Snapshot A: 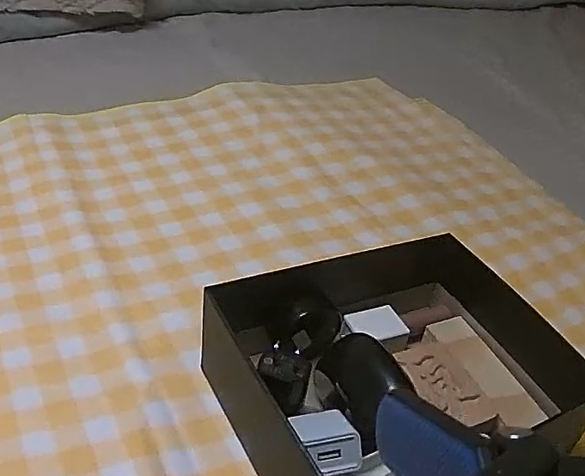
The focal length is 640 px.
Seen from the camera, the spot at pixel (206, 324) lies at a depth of 40.4 centimeters.
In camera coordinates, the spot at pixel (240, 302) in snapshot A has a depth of 42.0 centimeters.
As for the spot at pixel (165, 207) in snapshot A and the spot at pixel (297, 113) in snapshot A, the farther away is the spot at pixel (297, 113) in snapshot A.
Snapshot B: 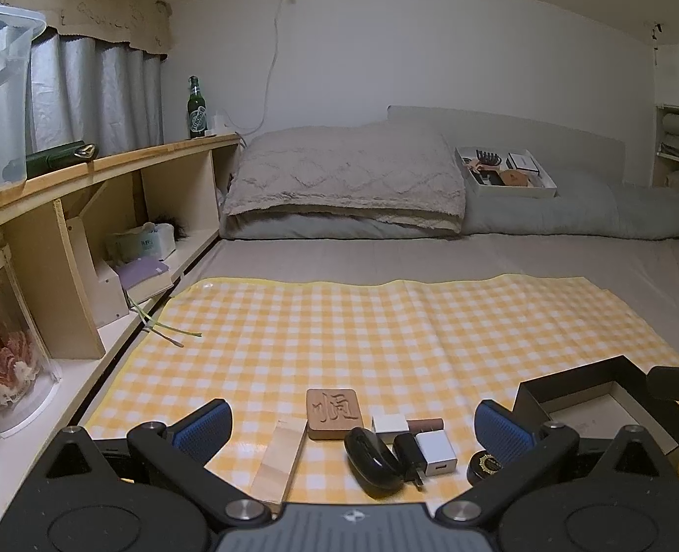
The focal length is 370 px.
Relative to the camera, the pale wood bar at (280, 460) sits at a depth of 34.4 centimeters.
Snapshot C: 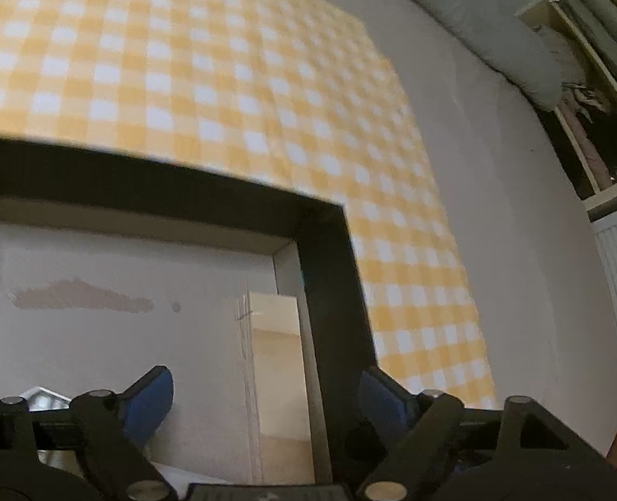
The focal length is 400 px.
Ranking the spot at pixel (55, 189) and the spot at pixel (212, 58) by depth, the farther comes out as the spot at pixel (212, 58).
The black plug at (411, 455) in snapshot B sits 34.8 centimeters from the camera.
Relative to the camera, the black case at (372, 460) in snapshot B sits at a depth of 32.8 centimeters.
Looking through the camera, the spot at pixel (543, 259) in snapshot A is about 60.0 centimeters away.
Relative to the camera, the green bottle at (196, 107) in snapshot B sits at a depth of 125.3 centimeters.
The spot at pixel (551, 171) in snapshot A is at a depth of 77.0 centimeters.
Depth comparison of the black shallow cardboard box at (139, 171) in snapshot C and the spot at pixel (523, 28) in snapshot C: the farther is the spot at pixel (523, 28) in snapshot C.
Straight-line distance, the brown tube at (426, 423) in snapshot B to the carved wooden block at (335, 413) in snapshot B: 11.3 centimeters.
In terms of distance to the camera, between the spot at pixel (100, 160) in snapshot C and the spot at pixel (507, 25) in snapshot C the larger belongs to the spot at pixel (507, 25) in snapshot C.
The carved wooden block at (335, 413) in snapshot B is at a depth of 42.1 centimeters.
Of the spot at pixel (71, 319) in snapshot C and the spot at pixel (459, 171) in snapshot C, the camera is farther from the spot at pixel (459, 171) in snapshot C.
